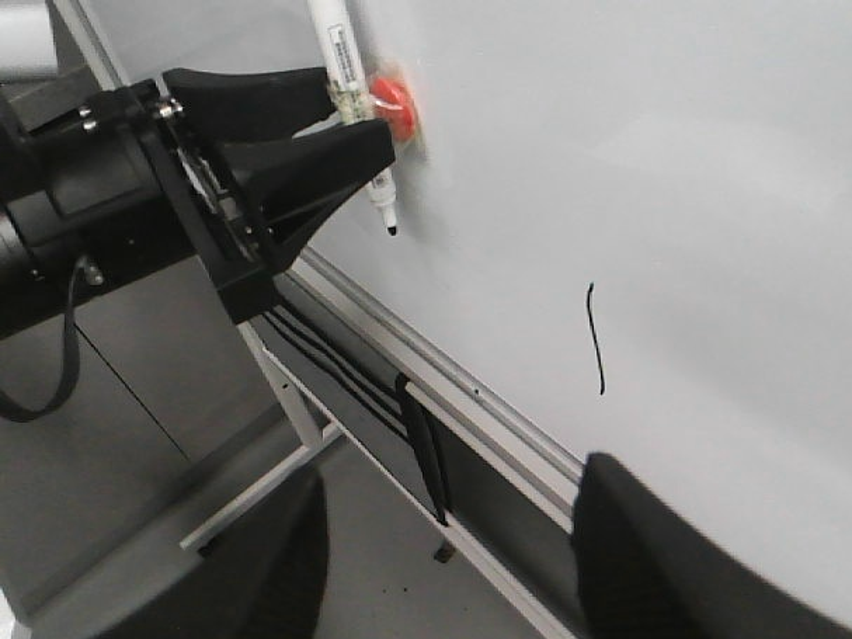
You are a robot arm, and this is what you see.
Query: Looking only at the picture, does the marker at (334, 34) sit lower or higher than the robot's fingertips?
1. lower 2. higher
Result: 2
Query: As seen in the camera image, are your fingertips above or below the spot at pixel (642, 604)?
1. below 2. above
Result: 2
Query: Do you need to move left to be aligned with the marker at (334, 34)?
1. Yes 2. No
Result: 1
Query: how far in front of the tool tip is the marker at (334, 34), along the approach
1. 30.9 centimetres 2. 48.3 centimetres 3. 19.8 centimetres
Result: 3
